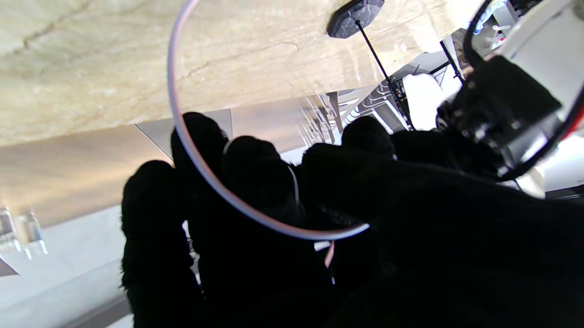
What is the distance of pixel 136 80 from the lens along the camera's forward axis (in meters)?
0.34

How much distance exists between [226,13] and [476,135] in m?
0.29

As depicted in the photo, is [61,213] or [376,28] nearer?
[61,213]

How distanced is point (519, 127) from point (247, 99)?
50.4 centimetres

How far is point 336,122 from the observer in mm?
957

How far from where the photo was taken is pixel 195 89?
431 millimetres

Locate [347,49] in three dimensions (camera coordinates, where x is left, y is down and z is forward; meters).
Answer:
(-0.121, -0.248, 0.539)

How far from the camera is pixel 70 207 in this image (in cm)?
39.9

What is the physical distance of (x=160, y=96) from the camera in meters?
0.40

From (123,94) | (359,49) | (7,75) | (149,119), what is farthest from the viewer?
(359,49)

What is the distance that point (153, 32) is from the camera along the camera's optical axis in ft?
0.91

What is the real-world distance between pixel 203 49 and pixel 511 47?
0.33 m

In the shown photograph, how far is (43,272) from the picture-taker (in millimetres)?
356

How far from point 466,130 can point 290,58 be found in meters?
0.39

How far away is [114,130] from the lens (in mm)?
447

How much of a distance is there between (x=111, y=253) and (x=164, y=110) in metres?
0.26

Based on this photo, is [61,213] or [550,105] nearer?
[550,105]

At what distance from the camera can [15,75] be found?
25.2cm

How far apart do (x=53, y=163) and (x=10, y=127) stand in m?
0.10

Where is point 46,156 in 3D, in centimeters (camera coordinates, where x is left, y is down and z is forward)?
(39.5, -1.2, 39.6)

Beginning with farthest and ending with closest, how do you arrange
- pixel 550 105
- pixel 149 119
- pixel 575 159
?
1. pixel 575 159
2. pixel 149 119
3. pixel 550 105

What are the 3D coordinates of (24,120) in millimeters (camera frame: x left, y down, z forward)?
(352, -57, 322)

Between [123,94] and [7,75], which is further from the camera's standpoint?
[123,94]
